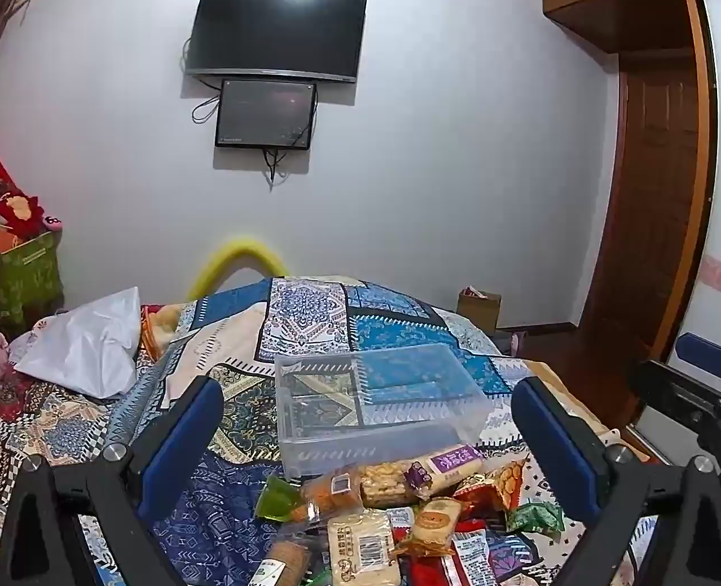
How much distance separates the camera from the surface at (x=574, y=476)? It's 2.7 inches away.
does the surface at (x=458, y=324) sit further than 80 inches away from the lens no
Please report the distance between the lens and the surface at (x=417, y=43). Roughly 50.5 inches.
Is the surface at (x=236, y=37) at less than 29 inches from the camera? no
